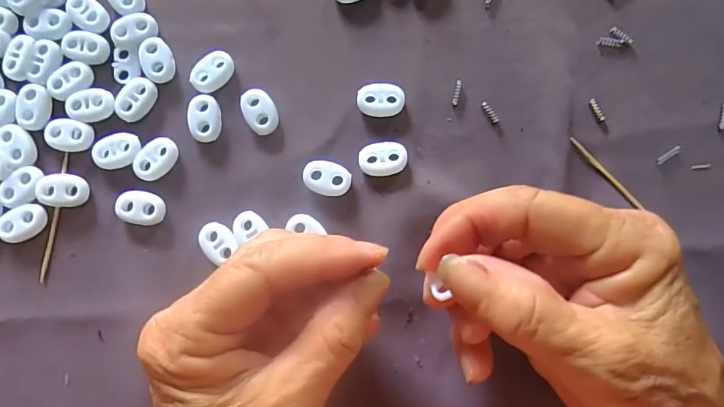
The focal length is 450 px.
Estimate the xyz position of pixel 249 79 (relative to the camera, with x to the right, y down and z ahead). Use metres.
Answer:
(-0.055, -0.061, 0.221)

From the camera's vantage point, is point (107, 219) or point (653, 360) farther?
point (107, 219)

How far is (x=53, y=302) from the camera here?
0.697ft

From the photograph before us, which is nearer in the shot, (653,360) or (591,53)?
(653,360)

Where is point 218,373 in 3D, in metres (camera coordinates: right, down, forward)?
(-0.048, 0.057, 0.149)

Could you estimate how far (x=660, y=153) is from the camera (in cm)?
21.3

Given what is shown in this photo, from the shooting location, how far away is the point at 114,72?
0.220 m

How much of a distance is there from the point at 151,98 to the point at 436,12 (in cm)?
14.7

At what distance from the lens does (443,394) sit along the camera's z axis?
201 millimetres

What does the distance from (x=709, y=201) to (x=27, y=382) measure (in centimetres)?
32.9

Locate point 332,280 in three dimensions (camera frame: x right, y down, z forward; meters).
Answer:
(-0.010, 0.027, 0.157)

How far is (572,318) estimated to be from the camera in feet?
0.440

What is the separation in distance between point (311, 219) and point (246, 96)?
6.7 centimetres

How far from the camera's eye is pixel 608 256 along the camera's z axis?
145mm

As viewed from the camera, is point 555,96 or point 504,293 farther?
point 555,96

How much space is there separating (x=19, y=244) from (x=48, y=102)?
0.070 m

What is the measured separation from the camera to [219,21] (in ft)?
0.738

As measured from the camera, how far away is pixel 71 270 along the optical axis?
214 millimetres

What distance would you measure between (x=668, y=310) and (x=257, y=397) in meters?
0.134

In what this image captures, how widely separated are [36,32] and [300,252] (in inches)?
7.23

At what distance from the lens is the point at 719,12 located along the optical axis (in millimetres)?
217
